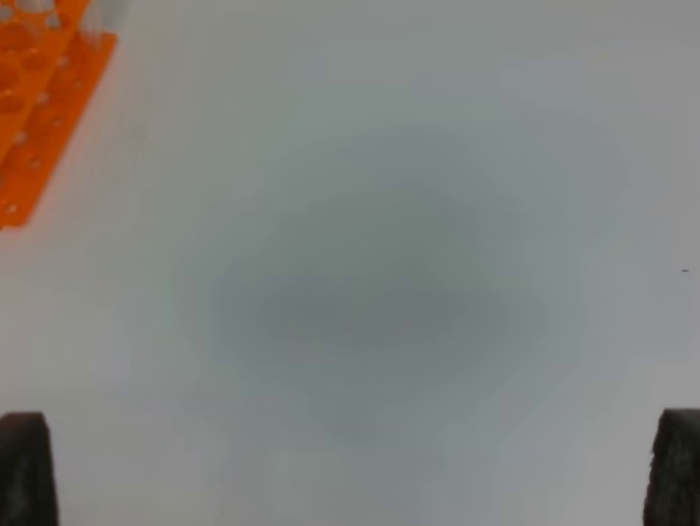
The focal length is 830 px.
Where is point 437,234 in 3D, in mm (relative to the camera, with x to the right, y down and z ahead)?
(49, -16, 468)

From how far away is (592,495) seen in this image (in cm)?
38.3

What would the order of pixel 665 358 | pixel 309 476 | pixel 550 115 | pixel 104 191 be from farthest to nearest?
pixel 550 115 > pixel 104 191 > pixel 665 358 > pixel 309 476

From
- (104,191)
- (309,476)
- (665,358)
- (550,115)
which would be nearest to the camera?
(309,476)

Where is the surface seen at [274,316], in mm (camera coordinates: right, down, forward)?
(-39, 28, 431)

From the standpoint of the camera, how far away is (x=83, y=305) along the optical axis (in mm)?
430

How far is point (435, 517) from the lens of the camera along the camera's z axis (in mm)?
373

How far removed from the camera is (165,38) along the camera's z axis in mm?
558

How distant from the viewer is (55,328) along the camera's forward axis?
422 mm

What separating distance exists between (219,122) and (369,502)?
0.26 m

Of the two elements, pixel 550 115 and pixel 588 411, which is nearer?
pixel 588 411

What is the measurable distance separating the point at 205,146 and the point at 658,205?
26.8cm

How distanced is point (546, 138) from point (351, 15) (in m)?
0.17

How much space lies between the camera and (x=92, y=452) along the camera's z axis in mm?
383

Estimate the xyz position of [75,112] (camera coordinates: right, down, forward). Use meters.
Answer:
(-0.168, -0.092, 0.507)

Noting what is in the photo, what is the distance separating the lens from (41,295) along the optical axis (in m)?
0.43

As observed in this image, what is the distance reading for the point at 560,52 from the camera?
566 millimetres

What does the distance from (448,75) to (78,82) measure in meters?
0.24

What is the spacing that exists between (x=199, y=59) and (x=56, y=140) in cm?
11.3

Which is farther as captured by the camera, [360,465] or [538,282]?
[538,282]

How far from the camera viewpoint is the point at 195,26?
56.7 cm

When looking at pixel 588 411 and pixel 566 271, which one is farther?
pixel 566 271

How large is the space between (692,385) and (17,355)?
1.095 feet
